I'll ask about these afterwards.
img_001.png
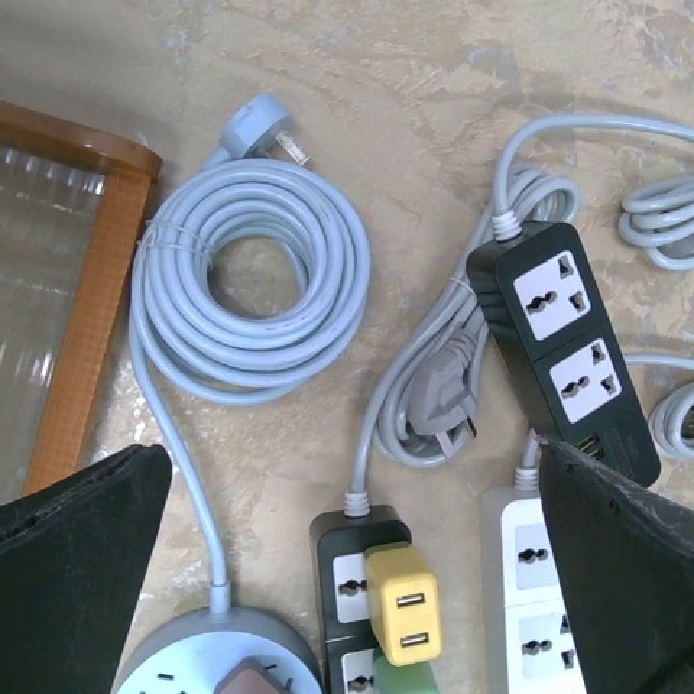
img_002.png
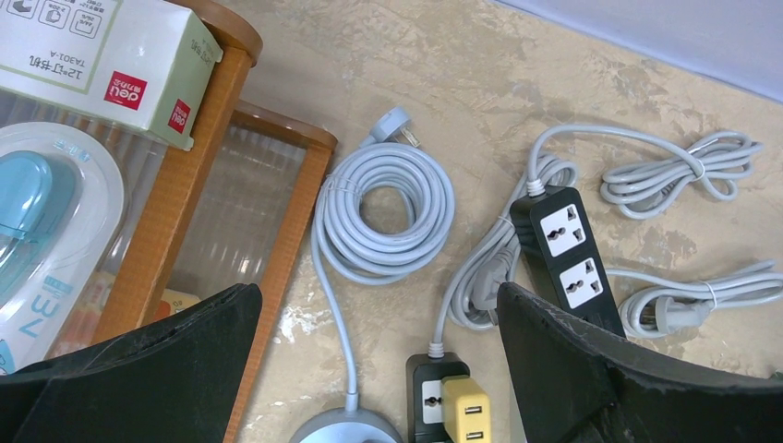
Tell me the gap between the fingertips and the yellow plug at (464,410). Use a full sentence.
The straight-line distance between the gripper tips and the yellow plug at (464,410) is 17.7 cm.
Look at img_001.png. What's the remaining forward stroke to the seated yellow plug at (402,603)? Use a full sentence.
The remaining forward travel before the fingers are even with the seated yellow plug at (402,603) is 1.9 cm.
